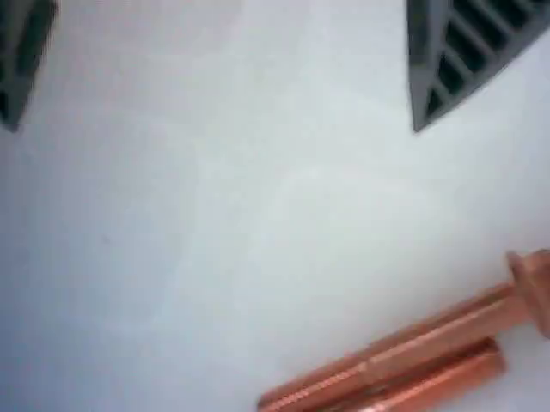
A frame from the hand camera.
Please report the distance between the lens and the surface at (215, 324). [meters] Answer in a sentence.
The camera sees the surface at (215, 324) at a depth of 0.208 meters.

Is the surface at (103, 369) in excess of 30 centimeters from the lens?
no

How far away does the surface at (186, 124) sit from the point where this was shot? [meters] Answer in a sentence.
The distance between the lens and the surface at (186, 124) is 0.216 meters.

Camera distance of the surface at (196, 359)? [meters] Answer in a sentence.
Along the camera's viewing axis, the surface at (196, 359) is 0.205 meters out.

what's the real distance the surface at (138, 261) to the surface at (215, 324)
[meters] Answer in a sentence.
In the real scene, the surface at (138, 261) and the surface at (215, 324) are separated by 0.053 meters, point to point.

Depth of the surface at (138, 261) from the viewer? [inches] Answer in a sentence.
From the lens, the surface at (138, 261) is about 8.2 inches away.

